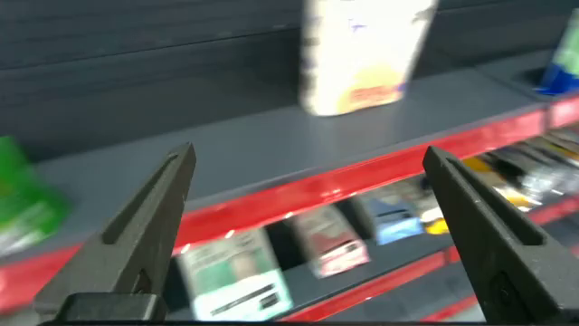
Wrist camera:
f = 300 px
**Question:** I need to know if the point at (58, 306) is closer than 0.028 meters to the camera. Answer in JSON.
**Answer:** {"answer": false}

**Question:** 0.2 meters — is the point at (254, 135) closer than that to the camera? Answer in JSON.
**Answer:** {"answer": false}

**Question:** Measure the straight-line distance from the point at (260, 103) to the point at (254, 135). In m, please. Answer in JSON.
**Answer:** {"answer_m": 0.079}

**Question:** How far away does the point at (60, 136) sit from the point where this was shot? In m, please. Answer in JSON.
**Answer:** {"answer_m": 0.417}

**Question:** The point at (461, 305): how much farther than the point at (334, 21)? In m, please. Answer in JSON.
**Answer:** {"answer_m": 0.683}

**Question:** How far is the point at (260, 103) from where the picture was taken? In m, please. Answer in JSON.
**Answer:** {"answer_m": 0.461}

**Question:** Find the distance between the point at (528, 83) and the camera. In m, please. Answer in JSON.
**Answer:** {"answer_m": 0.477}

